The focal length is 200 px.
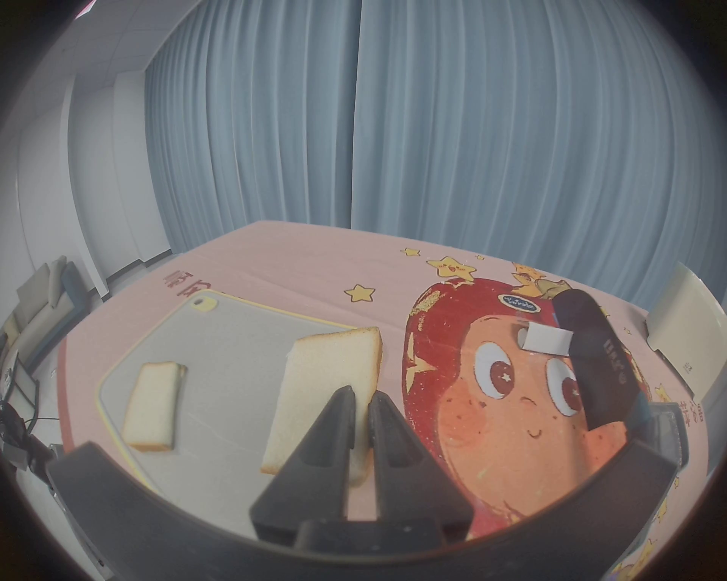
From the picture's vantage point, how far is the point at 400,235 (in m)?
0.91

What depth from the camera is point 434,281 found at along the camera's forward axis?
0.27m

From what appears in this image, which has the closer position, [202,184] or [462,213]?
[462,213]

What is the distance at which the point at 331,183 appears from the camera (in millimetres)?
868

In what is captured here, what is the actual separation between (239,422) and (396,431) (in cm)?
11.3

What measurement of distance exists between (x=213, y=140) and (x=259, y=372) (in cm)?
174.4

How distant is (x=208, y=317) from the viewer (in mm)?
188

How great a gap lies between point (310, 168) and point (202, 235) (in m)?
1.52

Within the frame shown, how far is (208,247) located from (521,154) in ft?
3.43

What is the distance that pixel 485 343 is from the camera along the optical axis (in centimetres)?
17.4

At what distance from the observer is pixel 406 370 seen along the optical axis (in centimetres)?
15.3

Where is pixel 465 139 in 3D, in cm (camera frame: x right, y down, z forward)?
(39.5, -57.9, 58.7)

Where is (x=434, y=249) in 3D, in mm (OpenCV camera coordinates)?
(139, -79, 365)

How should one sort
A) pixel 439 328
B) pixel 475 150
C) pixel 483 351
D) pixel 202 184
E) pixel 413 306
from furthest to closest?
1. pixel 202 184
2. pixel 475 150
3. pixel 413 306
4. pixel 439 328
5. pixel 483 351

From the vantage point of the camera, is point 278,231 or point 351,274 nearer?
point 351,274

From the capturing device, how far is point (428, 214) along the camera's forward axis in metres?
0.83

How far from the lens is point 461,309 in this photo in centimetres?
21.7

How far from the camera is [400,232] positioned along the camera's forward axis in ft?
2.96

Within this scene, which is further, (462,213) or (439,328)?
(462,213)

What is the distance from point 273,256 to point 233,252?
10.1 centimetres

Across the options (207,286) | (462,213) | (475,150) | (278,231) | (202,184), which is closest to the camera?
(207,286)

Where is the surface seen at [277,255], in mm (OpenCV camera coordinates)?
(-148, -60, 323)

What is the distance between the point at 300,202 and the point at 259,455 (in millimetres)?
1157
